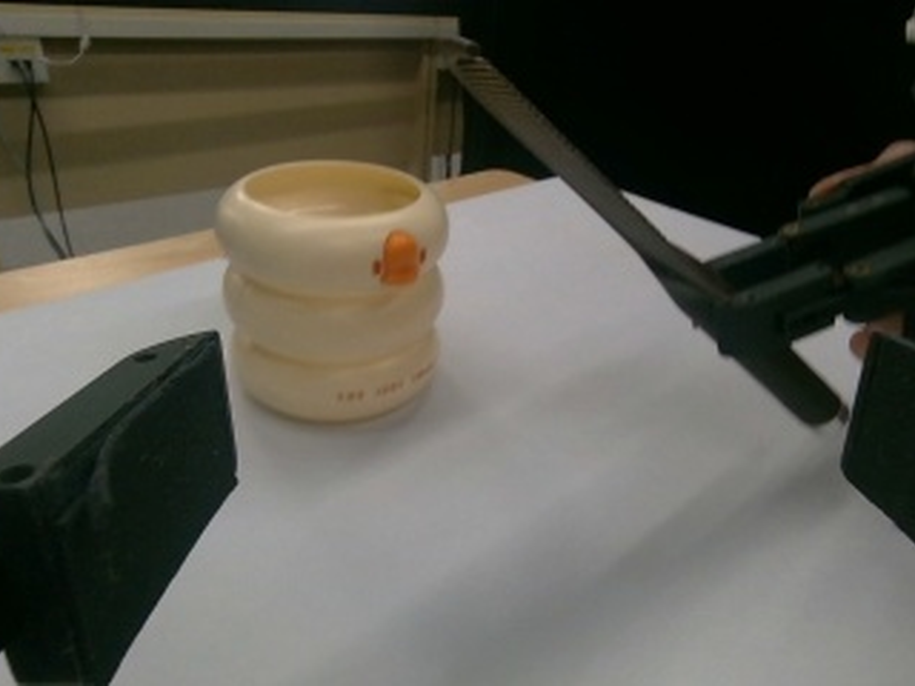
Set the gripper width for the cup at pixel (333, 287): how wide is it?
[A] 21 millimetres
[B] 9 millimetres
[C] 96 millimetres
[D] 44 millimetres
[C]
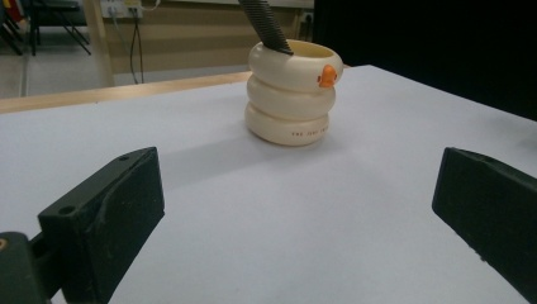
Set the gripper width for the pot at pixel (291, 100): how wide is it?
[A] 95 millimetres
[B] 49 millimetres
[A]
